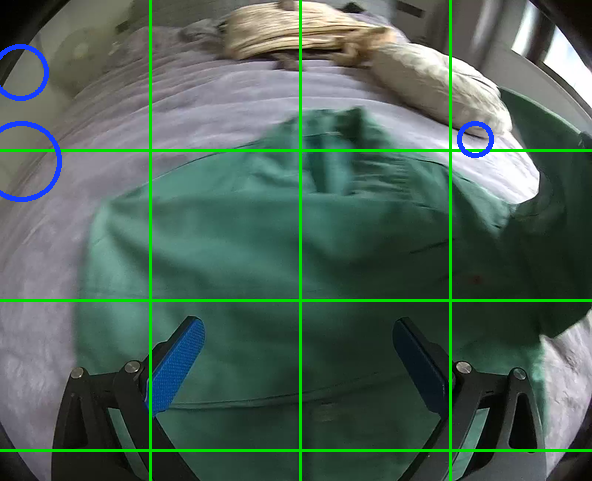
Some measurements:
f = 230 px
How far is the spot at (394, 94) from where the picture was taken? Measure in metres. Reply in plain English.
In this image, the depth of the spot at (394, 94) is roughly 0.338m.

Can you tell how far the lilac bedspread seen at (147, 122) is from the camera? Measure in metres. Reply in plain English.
Seen from the camera, the lilac bedspread seen at (147, 122) lies at a depth of 0.282m.

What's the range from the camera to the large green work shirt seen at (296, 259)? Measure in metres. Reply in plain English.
The estimated depth of the large green work shirt seen at (296, 259) from the camera is 0.179m.

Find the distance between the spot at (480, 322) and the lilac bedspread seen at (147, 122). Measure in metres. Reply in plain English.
Measured in 3D, the distance from the spot at (480, 322) to the lilac bedspread seen at (147, 122) is 0.532m.

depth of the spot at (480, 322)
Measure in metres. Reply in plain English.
The z-distance from the camera to the spot at (480, 322) is 0.161m.

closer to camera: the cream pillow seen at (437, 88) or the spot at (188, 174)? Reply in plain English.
Looking at the cream pillow seen at (437, 88) and the spot at (188, 174), the camera sits closer to the spot at (188, 174).

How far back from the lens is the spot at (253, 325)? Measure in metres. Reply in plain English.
Seen from the camera, the spot at (253, 325) lies at a depth of 0.157m.

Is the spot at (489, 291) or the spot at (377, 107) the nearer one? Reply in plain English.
In the comparison between the spot at (489, 291) and the spot at (377, 107), the closer to the camera is the spot at (489, 291).

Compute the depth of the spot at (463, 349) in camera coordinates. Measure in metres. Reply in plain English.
The estimated depth of the spot at (463, 349) from the camera is 0.152m.

